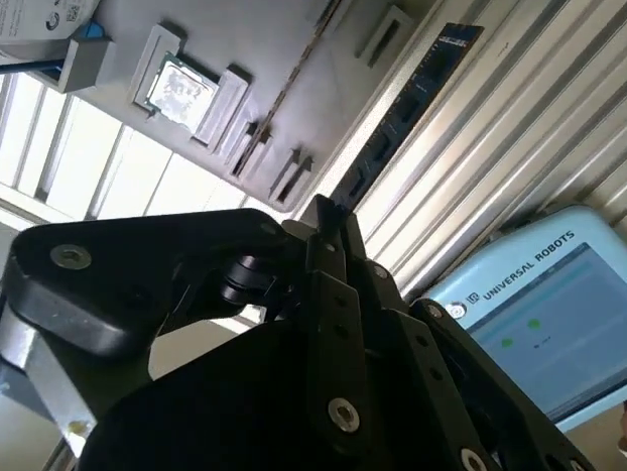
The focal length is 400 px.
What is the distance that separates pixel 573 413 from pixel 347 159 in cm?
33.1

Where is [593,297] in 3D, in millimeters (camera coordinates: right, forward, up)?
(225, 316, -49)

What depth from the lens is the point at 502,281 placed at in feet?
1.01

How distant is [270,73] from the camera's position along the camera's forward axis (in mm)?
260

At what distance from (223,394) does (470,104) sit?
10.64 inches

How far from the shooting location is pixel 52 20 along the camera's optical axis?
20.6cm

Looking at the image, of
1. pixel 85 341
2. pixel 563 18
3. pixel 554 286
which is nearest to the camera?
pixel 85 341

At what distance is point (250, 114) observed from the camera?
272 millimetres

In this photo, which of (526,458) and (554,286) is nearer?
(526,458)

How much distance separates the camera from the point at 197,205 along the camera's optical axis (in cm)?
31.6

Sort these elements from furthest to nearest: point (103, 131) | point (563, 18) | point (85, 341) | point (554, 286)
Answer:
point (554, 286) → point (103, 131) → point (563, 18) → point (85, 341)

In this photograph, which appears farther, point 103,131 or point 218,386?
point 103,131

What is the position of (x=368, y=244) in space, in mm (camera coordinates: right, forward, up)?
(46, 331, -8)

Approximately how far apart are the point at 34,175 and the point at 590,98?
41.1 centimetres

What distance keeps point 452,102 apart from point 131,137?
0.756ft

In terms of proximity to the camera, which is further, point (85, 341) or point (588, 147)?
point (588, 147)

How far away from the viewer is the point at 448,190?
307 millimetres

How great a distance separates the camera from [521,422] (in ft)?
0.27

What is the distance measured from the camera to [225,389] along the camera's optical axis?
68 millimetres

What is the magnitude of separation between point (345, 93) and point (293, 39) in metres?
0.05

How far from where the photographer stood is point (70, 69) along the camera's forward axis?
0.738 feet

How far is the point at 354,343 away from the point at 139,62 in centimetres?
24.6

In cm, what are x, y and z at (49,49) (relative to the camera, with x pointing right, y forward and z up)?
(-14.5, 21.7, 10.2)
